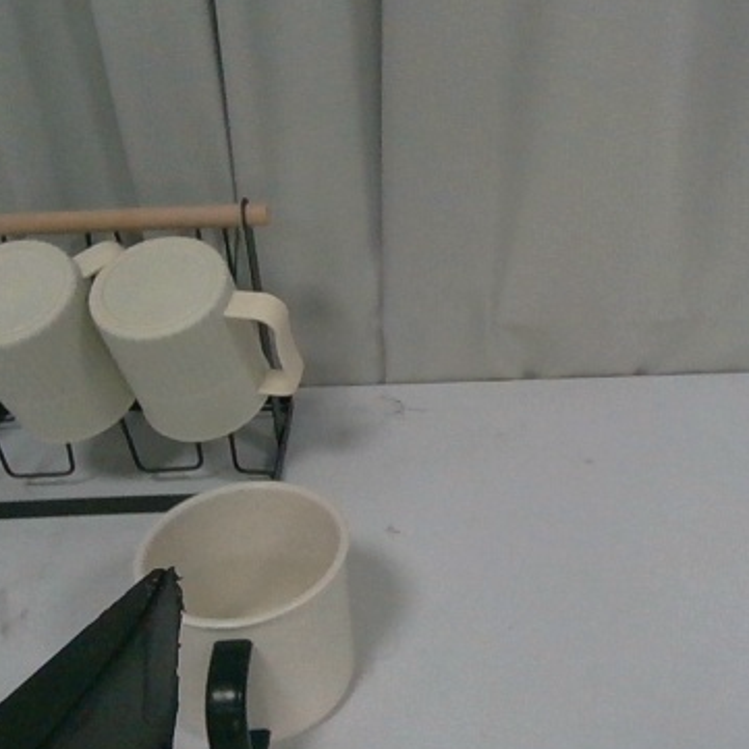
Prompt: How much further along its pointing direction must the tool tip go to reach the level of the cup at (258,548)?
[1] 2.5 cm [2] 11.5 cm [3] 24.8 cm [4] 5.3 cm
Response: 3

Prompt: Lateral offset, tool tip to the cup at (258,548)?
[1] right by 9.0 cm [2] left by 9.0 cm
Response: 2

